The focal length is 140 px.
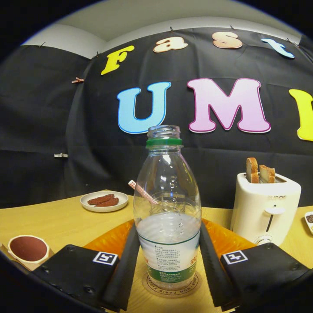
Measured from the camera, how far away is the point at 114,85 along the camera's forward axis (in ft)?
2.62

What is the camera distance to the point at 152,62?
0.67 meters

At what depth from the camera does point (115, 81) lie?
80.2 cm

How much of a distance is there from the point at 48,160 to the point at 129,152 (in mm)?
695

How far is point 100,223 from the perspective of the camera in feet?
1.22

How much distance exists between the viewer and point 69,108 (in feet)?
3.22

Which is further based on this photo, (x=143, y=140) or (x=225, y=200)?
(x=143, y=140)

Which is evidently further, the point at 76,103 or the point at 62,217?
the point at 76,103

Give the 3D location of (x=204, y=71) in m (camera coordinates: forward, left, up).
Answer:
(0.532, -0.213, 0.472)

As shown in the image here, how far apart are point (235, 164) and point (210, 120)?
0.22 metres

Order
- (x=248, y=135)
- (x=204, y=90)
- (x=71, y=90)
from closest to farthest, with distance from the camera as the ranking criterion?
(x=248, y=135)
(x=204, y=90)
(x=71, y=90)

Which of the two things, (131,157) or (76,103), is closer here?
(131,157)

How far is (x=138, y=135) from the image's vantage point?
688 millimetres

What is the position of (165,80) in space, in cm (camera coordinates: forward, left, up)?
(62.1, -3.2, 43.8)

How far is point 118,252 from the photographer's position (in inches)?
2.96

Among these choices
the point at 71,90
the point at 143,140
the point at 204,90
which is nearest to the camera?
the point at 204,90

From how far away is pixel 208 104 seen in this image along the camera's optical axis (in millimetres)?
522

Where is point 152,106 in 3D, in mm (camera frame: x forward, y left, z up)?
(647, 24, 274)

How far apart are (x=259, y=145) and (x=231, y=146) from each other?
115 millimetres

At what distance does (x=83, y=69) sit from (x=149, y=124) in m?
1.18

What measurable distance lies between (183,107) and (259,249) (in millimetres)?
610

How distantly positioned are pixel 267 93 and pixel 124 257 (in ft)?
2.31

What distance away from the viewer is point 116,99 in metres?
0.78
